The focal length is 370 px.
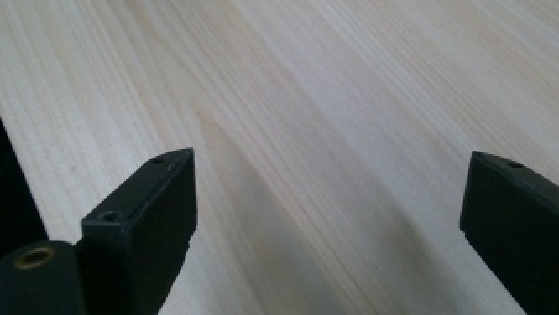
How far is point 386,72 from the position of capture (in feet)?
0.477

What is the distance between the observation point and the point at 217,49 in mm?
155

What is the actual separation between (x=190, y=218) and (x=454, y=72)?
117mm

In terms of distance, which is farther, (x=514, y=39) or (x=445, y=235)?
(x=514, y=39)

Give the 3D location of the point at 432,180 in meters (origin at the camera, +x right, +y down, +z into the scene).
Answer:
(0.055, 0.008, 0.130)

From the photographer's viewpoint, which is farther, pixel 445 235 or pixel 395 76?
pixel 395 76

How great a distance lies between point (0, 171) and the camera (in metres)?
0.250

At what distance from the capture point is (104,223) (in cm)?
6.4

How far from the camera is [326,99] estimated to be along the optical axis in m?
0.144

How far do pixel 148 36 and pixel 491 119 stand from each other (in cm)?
14.6

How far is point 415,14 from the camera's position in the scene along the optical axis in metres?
0.154

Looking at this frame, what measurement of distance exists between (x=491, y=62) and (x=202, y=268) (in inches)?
5.39

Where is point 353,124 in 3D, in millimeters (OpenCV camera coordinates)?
(28, -13, 139)

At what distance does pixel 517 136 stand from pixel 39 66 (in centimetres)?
19.8

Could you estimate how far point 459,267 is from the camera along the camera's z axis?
0.393 ft

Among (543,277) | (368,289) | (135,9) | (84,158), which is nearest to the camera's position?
(543,277)

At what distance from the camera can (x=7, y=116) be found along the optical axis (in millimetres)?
152

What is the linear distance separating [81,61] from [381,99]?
0.128 m

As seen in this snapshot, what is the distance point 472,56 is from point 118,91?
0.147m

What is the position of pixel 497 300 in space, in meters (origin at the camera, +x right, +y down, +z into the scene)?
(0.070, 0.046, 0.116)

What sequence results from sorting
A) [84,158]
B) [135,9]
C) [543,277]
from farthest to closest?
[135,9]
[84,158]
[543,277]

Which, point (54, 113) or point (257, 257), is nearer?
point (257, 257)

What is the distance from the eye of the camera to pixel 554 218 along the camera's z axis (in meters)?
0.066
